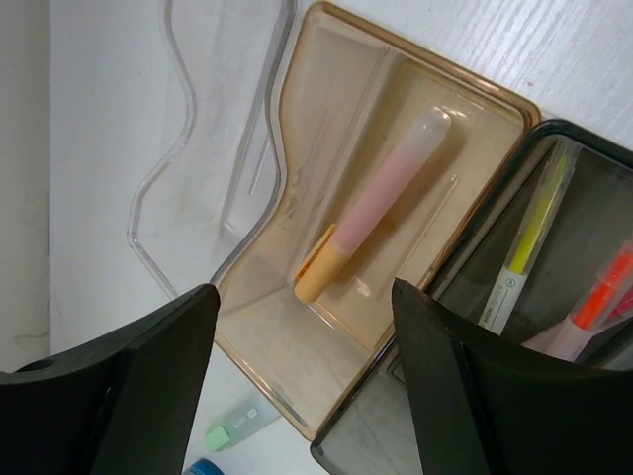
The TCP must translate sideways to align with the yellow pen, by 85 mm to the right.
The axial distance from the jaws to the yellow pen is 12 mm.
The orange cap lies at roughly 205 mm from the camera.
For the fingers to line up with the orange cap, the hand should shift 7 mm to the right.
